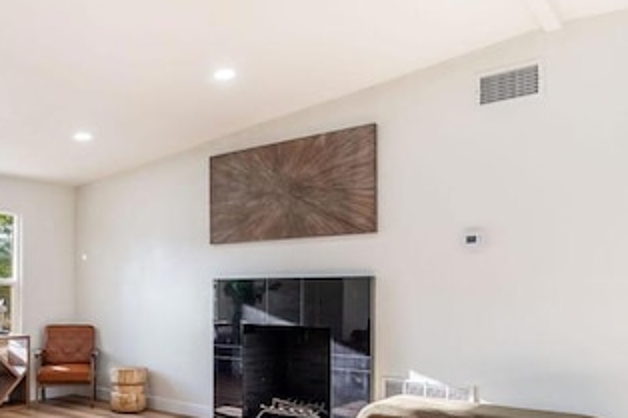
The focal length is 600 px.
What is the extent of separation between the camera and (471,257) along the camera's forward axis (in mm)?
4167

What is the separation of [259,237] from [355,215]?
89 cm

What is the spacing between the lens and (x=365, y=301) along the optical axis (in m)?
4.44

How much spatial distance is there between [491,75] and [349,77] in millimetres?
903

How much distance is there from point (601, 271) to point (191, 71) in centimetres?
275

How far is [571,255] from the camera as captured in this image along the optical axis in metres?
3.85

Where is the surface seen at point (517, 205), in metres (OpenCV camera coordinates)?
(1.23, 0.00, 4.06)

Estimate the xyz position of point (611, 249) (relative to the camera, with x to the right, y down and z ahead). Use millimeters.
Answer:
(1653, 259, 3743)

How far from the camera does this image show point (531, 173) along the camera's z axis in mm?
4036

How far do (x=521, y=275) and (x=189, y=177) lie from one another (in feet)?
9.90

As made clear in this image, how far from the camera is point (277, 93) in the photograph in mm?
4525

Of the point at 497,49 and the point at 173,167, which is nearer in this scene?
the point at 497,49

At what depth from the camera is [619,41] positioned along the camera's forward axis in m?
3.88

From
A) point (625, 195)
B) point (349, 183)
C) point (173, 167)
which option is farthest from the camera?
point (173, 167)

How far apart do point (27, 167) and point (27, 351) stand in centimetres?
184

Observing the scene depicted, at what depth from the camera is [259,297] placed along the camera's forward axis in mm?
4925

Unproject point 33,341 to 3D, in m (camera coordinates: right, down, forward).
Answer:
(-2.98, 1.38, 5.82)

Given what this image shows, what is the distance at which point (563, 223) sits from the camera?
3902mm

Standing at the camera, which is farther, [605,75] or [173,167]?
[173,167]

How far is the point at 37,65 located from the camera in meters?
3.58

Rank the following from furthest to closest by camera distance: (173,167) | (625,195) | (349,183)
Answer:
(173,167)
(349,183)
(625,195)

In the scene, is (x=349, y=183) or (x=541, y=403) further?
(x=349, y=183)

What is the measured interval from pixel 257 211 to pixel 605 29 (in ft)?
8.54
